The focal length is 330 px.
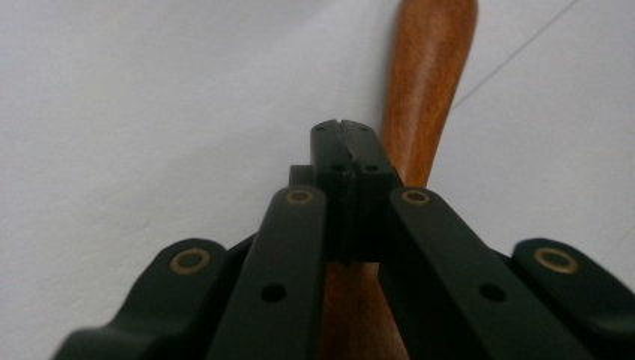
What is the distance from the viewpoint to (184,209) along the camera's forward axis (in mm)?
116

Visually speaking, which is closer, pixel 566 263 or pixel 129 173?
pixel 566 263

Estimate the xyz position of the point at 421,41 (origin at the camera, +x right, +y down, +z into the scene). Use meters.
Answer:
(0.036, -0.048, 0.112)

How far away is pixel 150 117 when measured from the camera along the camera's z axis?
11.5 cm

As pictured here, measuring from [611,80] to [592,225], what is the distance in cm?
6.5

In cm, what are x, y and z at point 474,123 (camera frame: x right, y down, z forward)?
(6.4, -2.3, 13.3)

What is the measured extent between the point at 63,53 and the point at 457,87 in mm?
147

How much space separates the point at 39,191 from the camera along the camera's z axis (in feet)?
0.36

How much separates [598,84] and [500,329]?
150 millimetres

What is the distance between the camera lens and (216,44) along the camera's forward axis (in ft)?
0.39

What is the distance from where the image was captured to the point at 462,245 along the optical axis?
6.4 centimetres

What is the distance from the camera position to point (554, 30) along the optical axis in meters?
0.14

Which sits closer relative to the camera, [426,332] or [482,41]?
[426,332]

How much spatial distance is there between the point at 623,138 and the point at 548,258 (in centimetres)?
12.5

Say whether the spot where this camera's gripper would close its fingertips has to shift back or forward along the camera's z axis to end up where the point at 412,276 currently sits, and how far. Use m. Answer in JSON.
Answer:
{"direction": "back", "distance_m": 0.039}

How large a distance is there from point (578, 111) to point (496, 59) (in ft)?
0.14

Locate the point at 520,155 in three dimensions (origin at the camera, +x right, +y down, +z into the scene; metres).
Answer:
(0.085, -0.011, 0.136)

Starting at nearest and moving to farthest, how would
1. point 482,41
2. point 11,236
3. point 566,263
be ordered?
point 566,263, point 11,236, point 482,41

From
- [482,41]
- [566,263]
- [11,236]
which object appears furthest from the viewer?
[482,41]

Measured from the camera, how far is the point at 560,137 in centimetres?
13.9

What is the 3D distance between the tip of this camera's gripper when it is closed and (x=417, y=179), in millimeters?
31

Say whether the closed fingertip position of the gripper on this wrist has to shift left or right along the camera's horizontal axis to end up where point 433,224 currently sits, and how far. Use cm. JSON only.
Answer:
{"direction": "right", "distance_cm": 2.1}

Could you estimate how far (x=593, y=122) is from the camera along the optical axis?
0.14 meters

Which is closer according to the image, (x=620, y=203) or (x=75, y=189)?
(x=75, y=189)

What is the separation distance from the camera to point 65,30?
0.368 feet

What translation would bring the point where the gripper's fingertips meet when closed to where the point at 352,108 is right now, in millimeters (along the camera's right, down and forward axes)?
(9, -23, 18)

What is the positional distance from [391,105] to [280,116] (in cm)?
4.1
